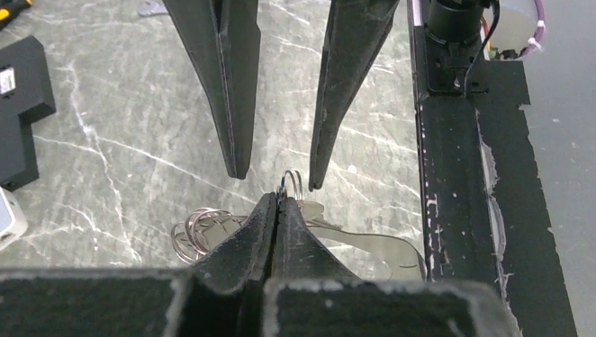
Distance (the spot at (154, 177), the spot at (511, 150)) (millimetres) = 412
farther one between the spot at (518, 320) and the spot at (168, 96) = spot at (168, 96)
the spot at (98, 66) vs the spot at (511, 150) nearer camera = spot at (511, 150)
